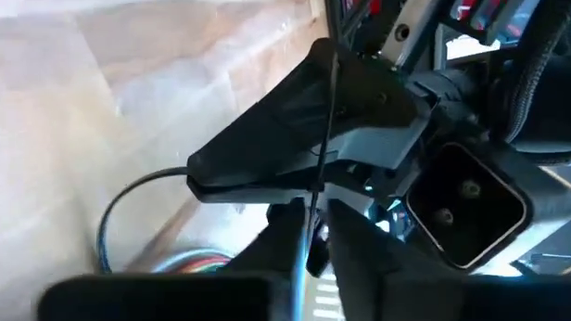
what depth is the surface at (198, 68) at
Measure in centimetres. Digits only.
17.4
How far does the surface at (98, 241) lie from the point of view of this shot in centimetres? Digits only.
11.3
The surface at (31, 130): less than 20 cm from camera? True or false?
true
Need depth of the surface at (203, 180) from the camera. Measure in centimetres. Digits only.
9.7
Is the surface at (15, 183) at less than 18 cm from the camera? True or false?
true
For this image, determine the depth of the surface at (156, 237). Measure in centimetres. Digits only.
13.9
